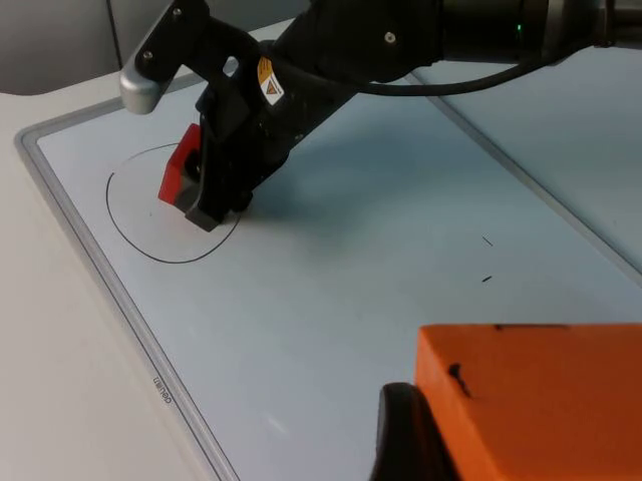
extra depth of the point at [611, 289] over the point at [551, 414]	0.427 m
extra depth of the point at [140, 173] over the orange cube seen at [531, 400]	0.452 m
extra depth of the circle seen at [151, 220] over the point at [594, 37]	0.199 m
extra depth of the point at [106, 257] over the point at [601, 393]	0.396 m
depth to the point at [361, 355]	0.457 m
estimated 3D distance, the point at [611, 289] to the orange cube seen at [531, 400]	0.472 m
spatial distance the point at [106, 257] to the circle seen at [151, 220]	0.048 m
